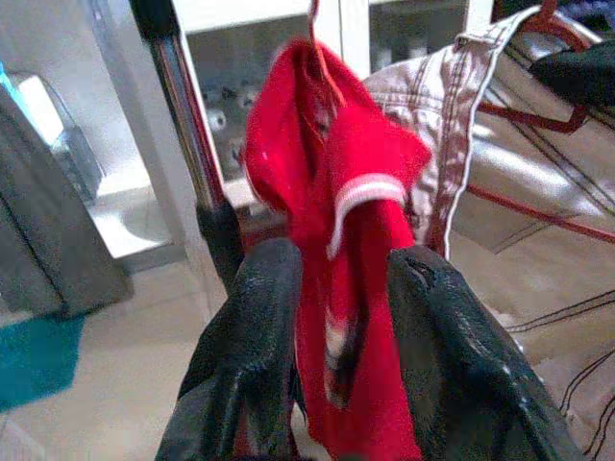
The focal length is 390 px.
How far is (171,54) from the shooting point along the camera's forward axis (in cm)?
25.5

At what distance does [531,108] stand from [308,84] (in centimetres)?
16.5

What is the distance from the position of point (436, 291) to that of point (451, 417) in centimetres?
2.1

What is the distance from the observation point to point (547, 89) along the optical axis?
251mm

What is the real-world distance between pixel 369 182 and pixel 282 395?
0.470 ft

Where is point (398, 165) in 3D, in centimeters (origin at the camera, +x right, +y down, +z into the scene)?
(4.6, -3.6, 20.8)

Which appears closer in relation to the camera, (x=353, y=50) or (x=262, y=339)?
(x=262, y=339)

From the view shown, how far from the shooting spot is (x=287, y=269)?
82 millimetres

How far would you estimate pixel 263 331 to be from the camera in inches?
2.53

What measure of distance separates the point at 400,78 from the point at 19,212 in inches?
39.18

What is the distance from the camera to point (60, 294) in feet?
3.515

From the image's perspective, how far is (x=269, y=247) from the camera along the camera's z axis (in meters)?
0.090

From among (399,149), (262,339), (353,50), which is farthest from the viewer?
(353,50)

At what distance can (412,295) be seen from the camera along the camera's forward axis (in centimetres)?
7.7

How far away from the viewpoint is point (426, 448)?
0.228 feet

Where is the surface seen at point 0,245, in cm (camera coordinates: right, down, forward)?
(-75.2, 2.8, 94.4)

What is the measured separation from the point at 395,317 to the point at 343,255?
125mm

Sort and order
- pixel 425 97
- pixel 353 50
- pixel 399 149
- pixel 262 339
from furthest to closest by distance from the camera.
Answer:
pixel 353 50, pixel 425 97, pixel 399 149, pixel 262 339

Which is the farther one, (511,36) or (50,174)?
(50,174)

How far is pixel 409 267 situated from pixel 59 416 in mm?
1139

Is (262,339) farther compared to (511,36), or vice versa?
(511,36)

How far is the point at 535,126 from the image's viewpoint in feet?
0.889

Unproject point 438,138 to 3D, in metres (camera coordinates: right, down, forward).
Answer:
(0.088, -0.066, 0.271)
